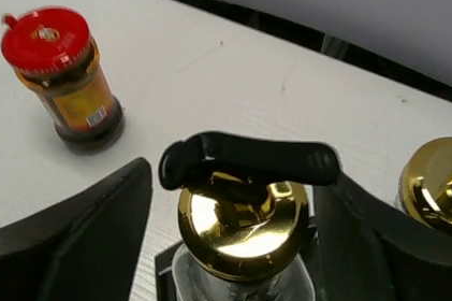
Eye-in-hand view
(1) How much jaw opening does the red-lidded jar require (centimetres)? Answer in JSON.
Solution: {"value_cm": 5.6}
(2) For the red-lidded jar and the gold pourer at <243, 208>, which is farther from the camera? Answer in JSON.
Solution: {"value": "red-lidded jar"}
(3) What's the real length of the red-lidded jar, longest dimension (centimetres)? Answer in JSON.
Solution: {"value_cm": 14.0}
